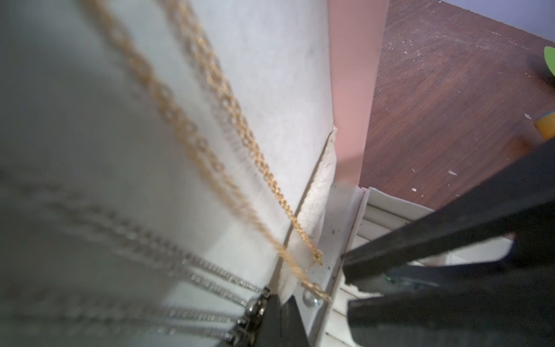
what is distance of the surface at column 415, row 79 to the camera
Reply in plain English.
=> Relative to the camera, the surface at column 415, row 79 sits at a depth of 315 mm.
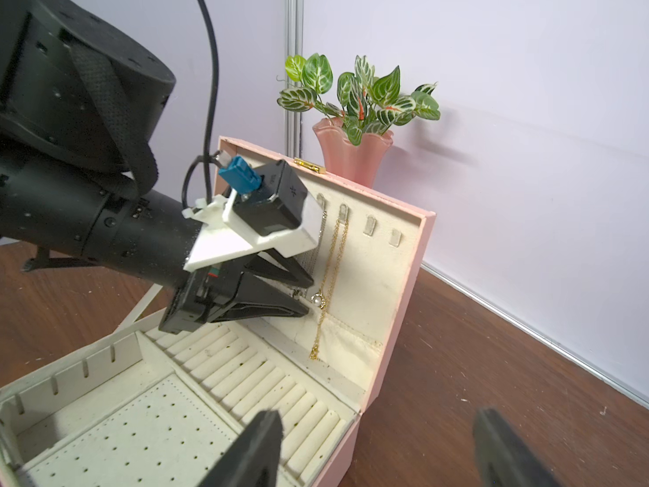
what is distance of the surface at column 150, row 402 to the camera
Reply in plain English.
=> Relative to the camera, the surface at column 150, row 402 sits at a depth of 265 mm.
